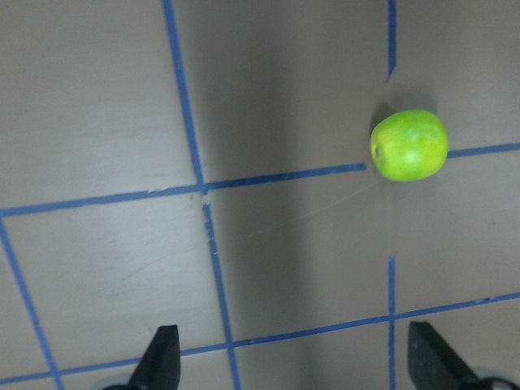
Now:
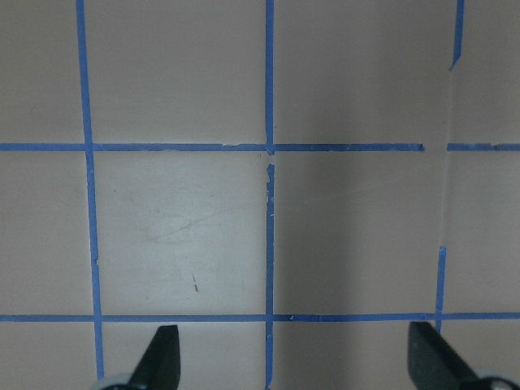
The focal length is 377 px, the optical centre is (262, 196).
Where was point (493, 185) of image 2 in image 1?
[438, 192]
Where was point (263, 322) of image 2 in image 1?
[225, 350]
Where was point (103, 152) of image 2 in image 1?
[14, 217]
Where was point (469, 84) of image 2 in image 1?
[410, 92]
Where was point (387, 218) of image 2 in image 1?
[334, 238]
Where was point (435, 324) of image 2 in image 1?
[390, 324]
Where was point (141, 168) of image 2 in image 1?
[63, 228]
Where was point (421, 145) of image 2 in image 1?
[362, 164]
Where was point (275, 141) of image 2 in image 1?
[205, 181]
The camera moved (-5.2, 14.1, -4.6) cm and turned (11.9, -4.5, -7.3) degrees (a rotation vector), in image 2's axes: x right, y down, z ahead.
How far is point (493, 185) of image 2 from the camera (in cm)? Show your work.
Same point in image 1: (438, 192)
Lens distortion: small
Without the rotation = (438, 192) rotated by (-11.9, 4.5, 7.3) degrees = (475, 299)
Shift in y = 299 − 185 = 114 px
Pixels from centre = 299 − 196 = 103 px
Depth = (focal length × move down − pixels from centre × move ahead) / shift = (377 × 14.1 − 103 × (-4.6)) / 114 = (5315.7 − (-473.8)) / 114 = 5789.5 / 114 = 50.8 cm
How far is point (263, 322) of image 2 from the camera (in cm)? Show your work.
Same point in image 1: (225, 350)
Lens distortion: small
Without the rotation = (225, 350) rotated by (-11.9, 4.5, 7.3) degrees = (226, 445)
Shift in y = 445 − 322 = 123 px
Pixels from centre = 445 − 196 = 249 px
Depth = (focal length × move down − pixels from centre × move ahead) / shift = (377 × 14.1 − 249 × (-4.6)) / 123 = (5315.7 − (-1145.4)) / 123 = 6461.1 / 123 = 52.5 cm
